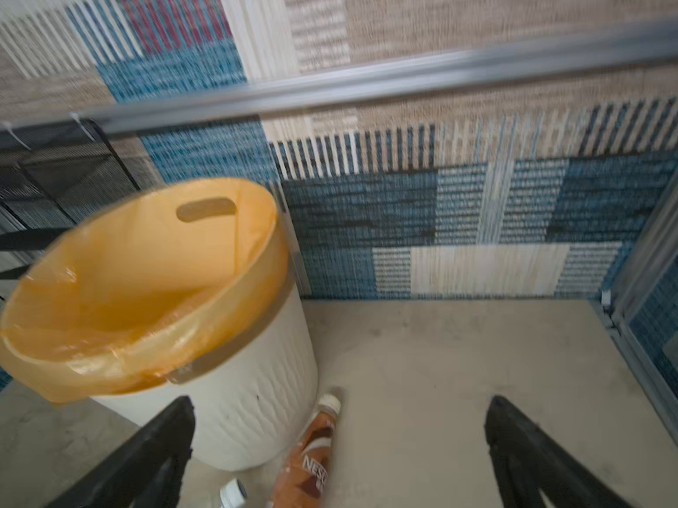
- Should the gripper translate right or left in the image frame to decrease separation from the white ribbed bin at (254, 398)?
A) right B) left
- B) left
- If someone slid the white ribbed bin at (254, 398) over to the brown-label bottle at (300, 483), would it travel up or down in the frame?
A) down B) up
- A) down
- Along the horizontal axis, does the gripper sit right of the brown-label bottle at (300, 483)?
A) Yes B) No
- A) Yes
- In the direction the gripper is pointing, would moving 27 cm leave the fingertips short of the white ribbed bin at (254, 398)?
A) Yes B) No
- B) No
